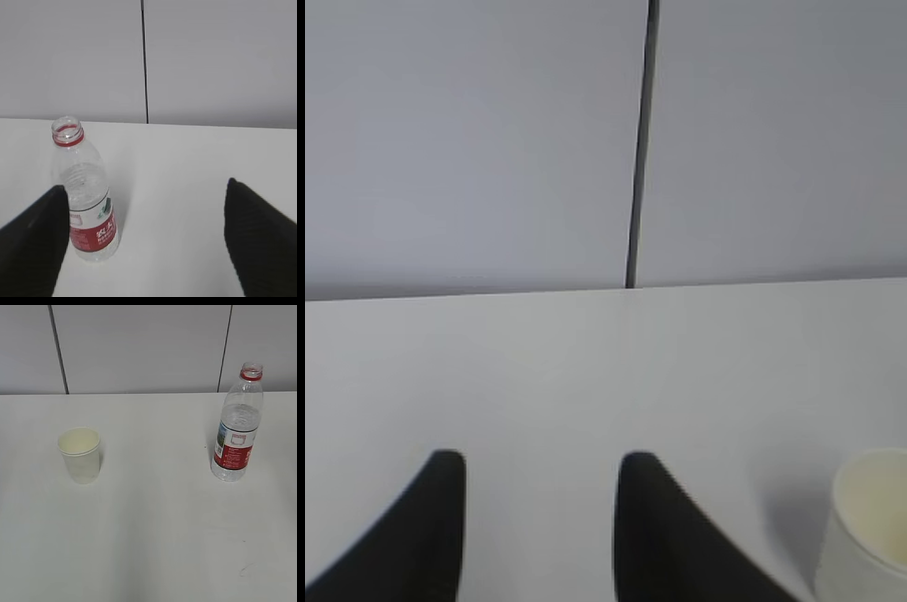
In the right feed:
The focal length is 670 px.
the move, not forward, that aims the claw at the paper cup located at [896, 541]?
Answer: 18.6 centimeters right and 16.7 centimeters down in the gripper's own frame.
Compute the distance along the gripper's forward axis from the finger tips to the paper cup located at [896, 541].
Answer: Close to 19.0 centimeters.
